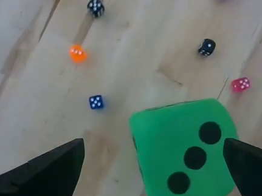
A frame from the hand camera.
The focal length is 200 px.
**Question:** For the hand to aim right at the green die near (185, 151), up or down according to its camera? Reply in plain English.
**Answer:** Down, toward the green die near (185, 151).

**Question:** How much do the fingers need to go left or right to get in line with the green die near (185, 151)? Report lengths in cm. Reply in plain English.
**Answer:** Roughly 2.4 centimetres to the right for the green die near (185, 151).

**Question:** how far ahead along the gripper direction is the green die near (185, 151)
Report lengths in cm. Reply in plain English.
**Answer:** It's 2.8 centimetres.

